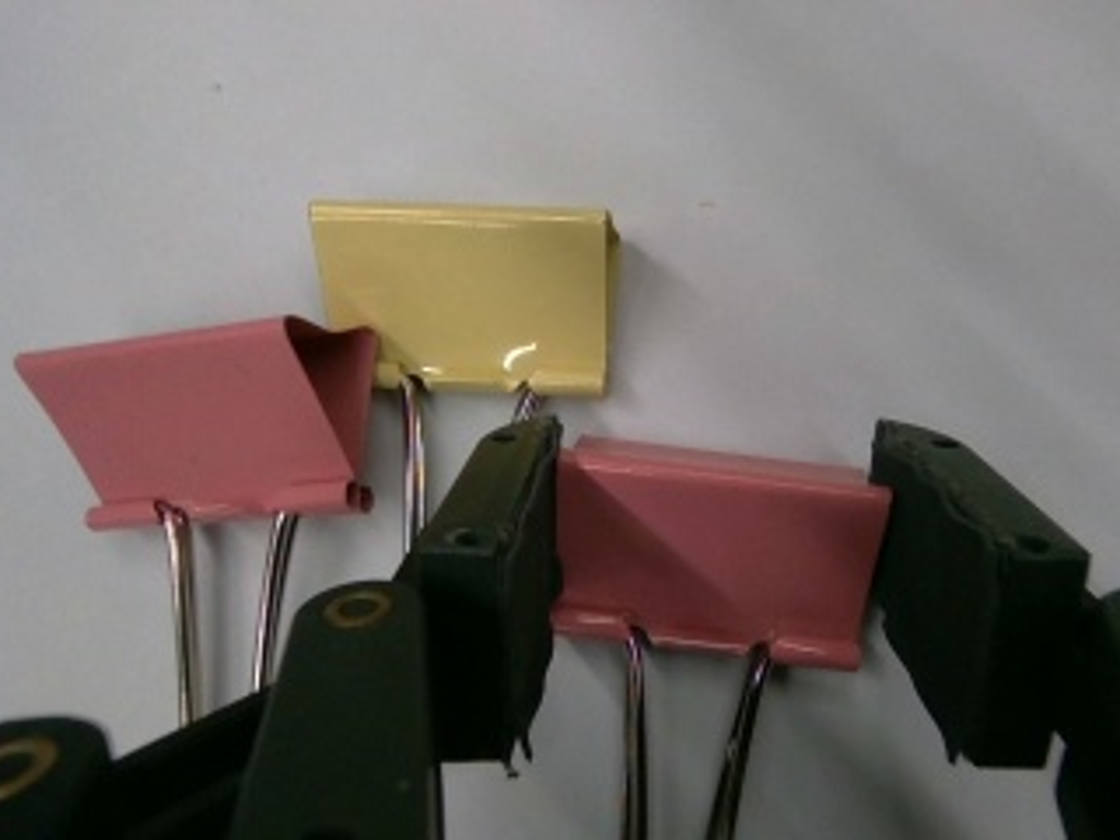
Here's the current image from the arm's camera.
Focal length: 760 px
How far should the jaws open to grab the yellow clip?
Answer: ~1.0 in
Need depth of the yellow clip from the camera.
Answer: ~4.2 in
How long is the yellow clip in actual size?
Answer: ~1.6 in
